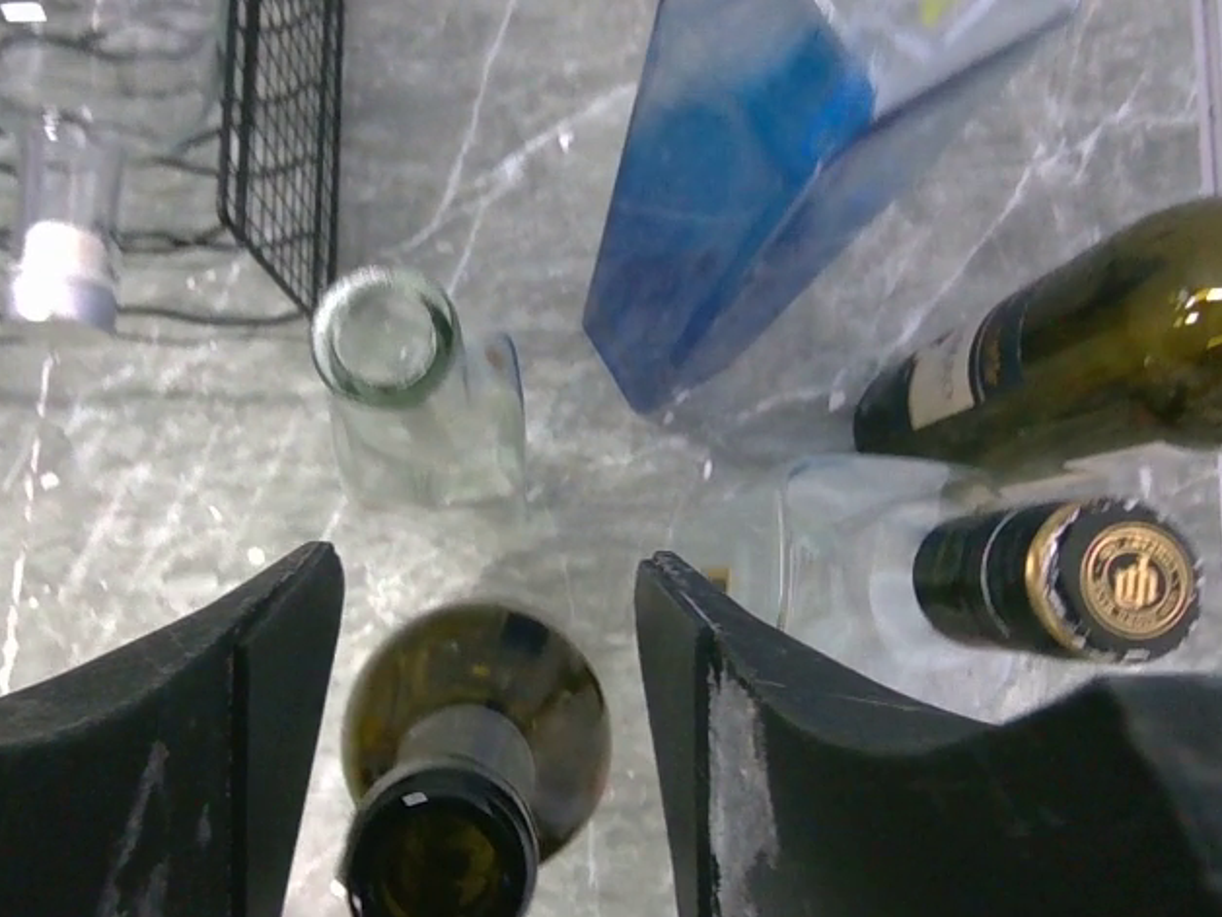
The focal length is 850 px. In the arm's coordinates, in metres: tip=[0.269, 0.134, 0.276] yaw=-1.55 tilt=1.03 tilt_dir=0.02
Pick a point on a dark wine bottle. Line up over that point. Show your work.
Dark wine bottle: at (471, 760)
Going straight down, the gripper lands at: (516, 591)
Gap right in the picture ≈ -0.003 m
Gap up in the picture ≈ -0.031 m
Picture right, in the arm's axes = (cos(yaw), sin(yaw)) = (cos(-1.55), sin(-1.55)) = (0.021, -1.000)
Picture up, in the arm's axes = (-sin(yaw), cos(yaw)) = (1.000, 0.021)
Move = gap right × picture right + gap up × picture up = -0.003 × (0.021, -1.000) + (-0.031) × (1.000, 0.021) = (-0.031, 0.002) m
Goal = tip + move = (0.269, 0.134) + (-0.031, 0.002) = (0.238, 0.136) m
Length of the move = √((-0.031)² + 0.002²) = 0.031 m
Lined up before moving (within 0.02 m)? 0.031 ≥ 0.02, so no
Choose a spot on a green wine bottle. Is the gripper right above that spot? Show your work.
Green wine bottle: at (1121, 370)
Going straight down, the gripper lands at: (516, 591)
Gap right in the picture ≈ 0.180 m
Gap up in the picture ≈ 0.060 m
Picture right, in the arm's axes = (cos(yaw), sin(yaw)) = (cos(-1.55), sin(-1.55)) = (0.021, -1.000)
Picture up, in the arm's axes = (-sin(yaw), cos(yaw)) = (1.000, 0.021)
Move = gap right × picture right + gap up × picture up = 0.180 × (0.021, -1.000) + 0.060 × (1.000, 0.021) = (0.064, -0.179) m
Goal = tip + move = (0.269, 0.134) + (0.064, -0.179) = (0.333, -0.045) m
Length of the move = √(0.064² + (-0.179)²) = 0.190 m
Lined up (within 0.02 m)? 0.190 ≥ 0.02, so no
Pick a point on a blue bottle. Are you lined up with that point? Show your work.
Blue bottle: at (761, 176)
Going straight down, the gripper lands at: (516, 591)
Gap right in the picture ≈ 0.061 m
Gap up in the picture ≈ 0.092 m
Picture right, in the arm's axes = (cos(yaw), sin(yaw)) = (cos(-1.55), sin(-1.55)) = (0.021, -1.000)
Picture up, in the arm's axes = (-sin(yaw), cos(yaw)) = (1.000, 0.021)
Move = gap right × picture right + gap up × picture up = 0.061 × (0.021, -1.000) + 0.092 × (1.000, 0.021) = (0.093, -0.059) m
Goal = tip + move = (0.269, 0.134) + (0.093, -0.059) = (0.362, 0.075) m
Length of the move = √(0.093² + (-0.059)²) = 0.110 m
Lined up (within 0.02 m)? 0.110 ≥ 0.02, so no
